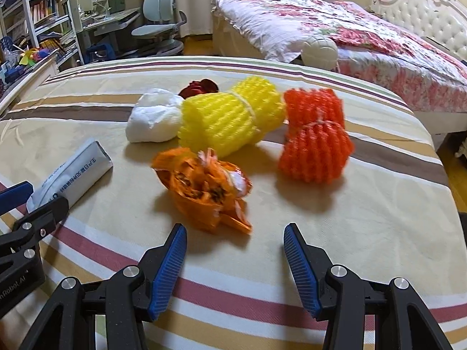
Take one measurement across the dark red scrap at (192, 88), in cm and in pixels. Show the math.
True span ~ 3.6 cm
Edge pixels: (179, 92), (216, 84)
Span in the image = sqrt((216 - 179)**2 + (92 - 84)**2) = 38 px
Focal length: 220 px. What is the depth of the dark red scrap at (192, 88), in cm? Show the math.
Depth = focal length * true span / span in the image = 220 * 3.6 / 38 = 20.8 cm
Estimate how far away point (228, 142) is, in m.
0.136
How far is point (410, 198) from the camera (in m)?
0.144
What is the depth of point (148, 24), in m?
1.930
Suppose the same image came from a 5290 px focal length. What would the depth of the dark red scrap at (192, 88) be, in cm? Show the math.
Depth = focal length * true span / span in the image = 5290 * 3.6 / 38 = 501.2 cm
